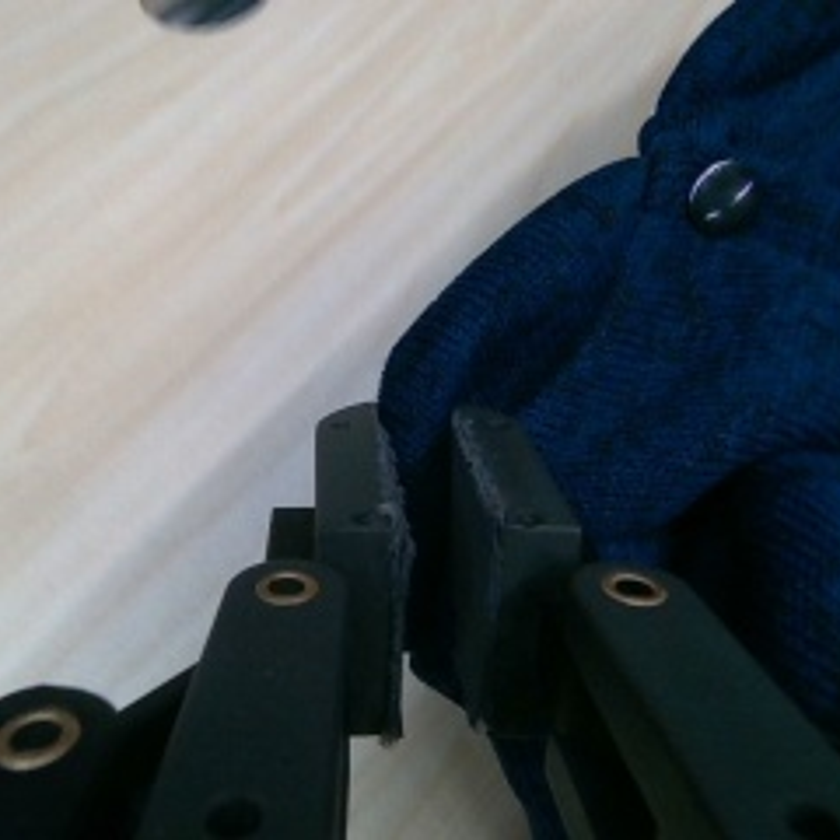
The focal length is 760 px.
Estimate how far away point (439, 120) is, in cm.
24.8
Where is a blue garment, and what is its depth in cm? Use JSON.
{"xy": [792, 386], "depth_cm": 11.0}
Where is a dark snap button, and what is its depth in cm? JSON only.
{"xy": [726, 190], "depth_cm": 12.7}
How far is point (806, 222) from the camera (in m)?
0.129
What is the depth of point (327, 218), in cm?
23.2
